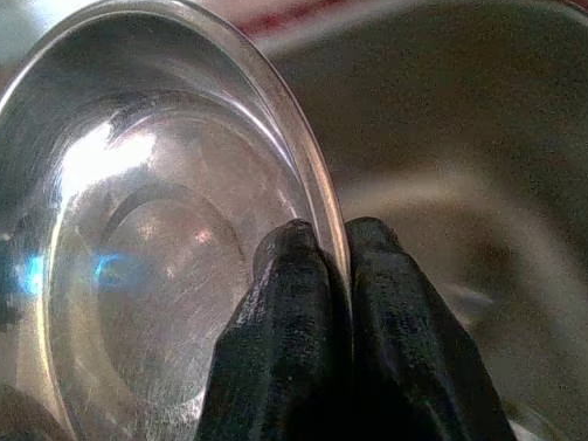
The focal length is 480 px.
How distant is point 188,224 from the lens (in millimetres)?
142

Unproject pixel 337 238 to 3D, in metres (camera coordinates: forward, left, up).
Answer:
(0.077, -0.007, -0.003)

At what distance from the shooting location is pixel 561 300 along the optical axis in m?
0.254

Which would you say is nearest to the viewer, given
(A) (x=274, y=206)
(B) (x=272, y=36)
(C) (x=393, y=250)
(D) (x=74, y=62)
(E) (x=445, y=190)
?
(C) (x=393, y=250)

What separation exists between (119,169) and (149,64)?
0.135ft

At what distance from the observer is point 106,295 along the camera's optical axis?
162 millimetres

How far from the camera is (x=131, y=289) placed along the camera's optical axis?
0.155 metres

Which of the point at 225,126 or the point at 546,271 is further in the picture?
the point at 546,271

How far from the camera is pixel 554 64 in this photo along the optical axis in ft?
0.721

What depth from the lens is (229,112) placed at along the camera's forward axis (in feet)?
0.414

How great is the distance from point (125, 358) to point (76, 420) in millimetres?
33

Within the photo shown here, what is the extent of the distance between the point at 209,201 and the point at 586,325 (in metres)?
0.209

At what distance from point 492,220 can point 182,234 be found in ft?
0.726

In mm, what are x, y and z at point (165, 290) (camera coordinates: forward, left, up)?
(145, 40, -22)

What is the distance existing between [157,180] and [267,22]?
0.504 feet

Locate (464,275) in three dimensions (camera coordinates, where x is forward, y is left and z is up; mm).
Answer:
(294, -106, -34)

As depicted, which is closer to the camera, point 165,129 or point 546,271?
point 165,129

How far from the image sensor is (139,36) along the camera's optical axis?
123 mm

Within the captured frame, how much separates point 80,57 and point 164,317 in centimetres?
8.3

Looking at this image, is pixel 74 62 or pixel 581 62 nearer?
pixel 74 62

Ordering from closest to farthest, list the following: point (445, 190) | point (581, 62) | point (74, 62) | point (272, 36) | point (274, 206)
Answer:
1. point (274, 206)
2. point (74, 62)
3. point (581, 62)
4. point (272, 36)
5. point (445, 190)

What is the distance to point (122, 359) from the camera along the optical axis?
6.11 inches

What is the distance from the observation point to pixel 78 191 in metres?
0.168
